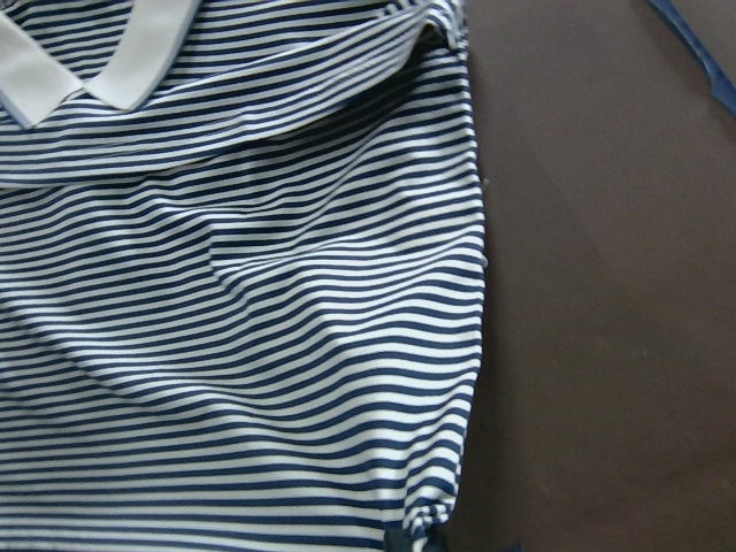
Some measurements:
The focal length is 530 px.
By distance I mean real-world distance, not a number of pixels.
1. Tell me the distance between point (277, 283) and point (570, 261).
13.9 cm
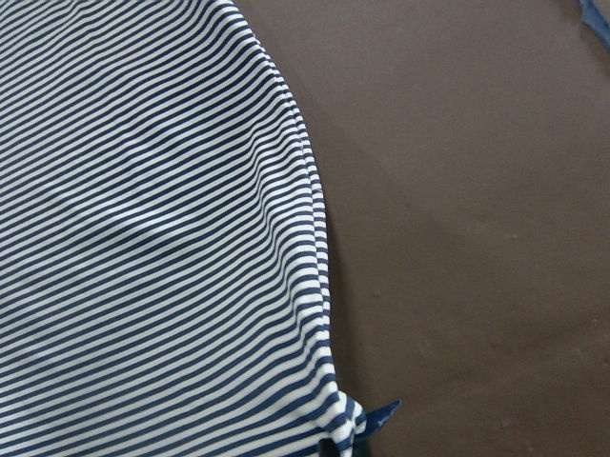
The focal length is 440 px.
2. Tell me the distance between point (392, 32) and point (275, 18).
7.4 cm
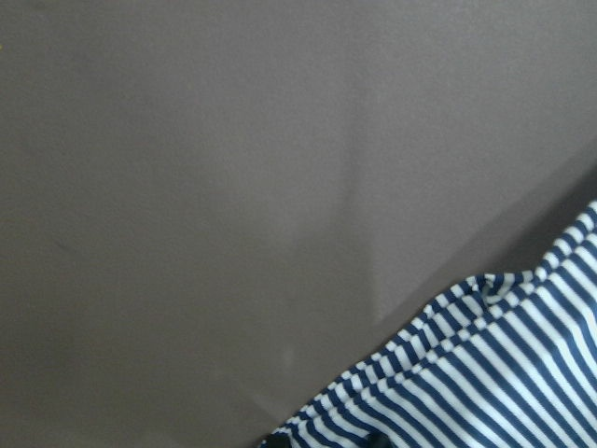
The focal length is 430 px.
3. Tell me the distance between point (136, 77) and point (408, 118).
8.6 cm
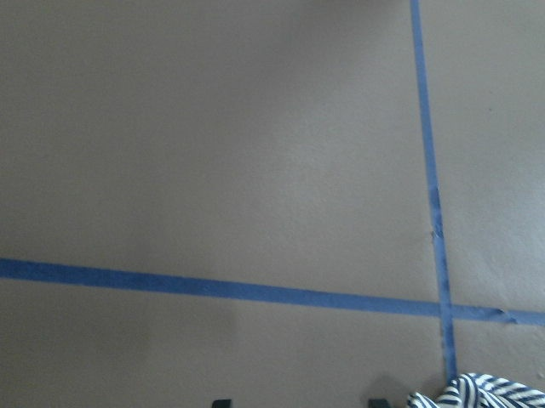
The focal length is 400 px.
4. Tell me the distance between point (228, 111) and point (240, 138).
2.1 cm
